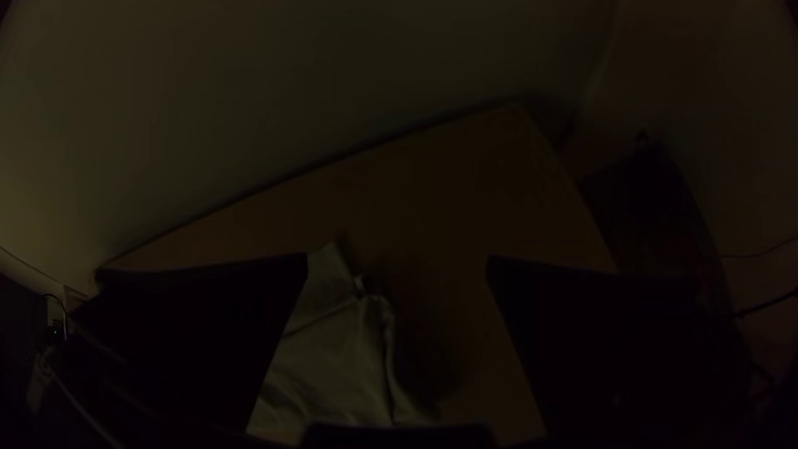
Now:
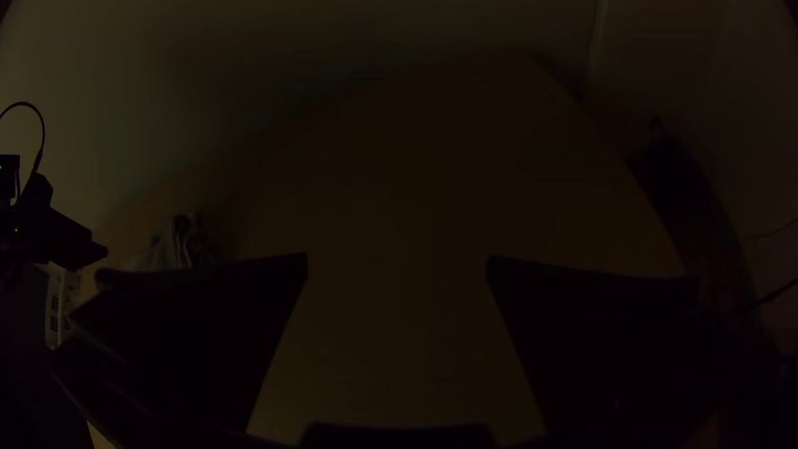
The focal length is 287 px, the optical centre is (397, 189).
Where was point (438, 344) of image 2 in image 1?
[443, 405]
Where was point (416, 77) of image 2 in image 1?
[417, 144]
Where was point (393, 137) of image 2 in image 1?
[398, 222]
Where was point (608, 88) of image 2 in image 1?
[599, 117]
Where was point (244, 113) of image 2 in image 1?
[240, 174]
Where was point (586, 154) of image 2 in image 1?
[574, 243]
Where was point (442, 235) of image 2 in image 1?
[446, 324]
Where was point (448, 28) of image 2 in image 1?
[451, 86]
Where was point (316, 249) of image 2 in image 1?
[337, 332]
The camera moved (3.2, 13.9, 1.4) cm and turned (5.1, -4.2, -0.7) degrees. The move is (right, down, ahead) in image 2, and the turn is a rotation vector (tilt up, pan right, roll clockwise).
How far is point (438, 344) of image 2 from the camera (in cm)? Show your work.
Match in image 1: (443, 405)
Lens distortion: too large to triangulate
Depth by eye ≈ 21.4 cm
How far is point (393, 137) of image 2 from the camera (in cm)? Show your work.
Match in image 1: (398, 222)
Lens distortion: small
Without the rotation = (398, 222) rotated by (-5.1, 4.2, 0.7) degrees = (419, 249)
Parallax in y = 249 - 137 = 112 px
Pixels from centre = 249 - 189 = 60 px
Depth = (focal length · move down - pixels from centre · move ahead) / parallax = (287 · 13.9 - 60 · 1.4) / 112 = (3989.3 - 84) / 112 = 3905.3 / 112 = 34.9 cm
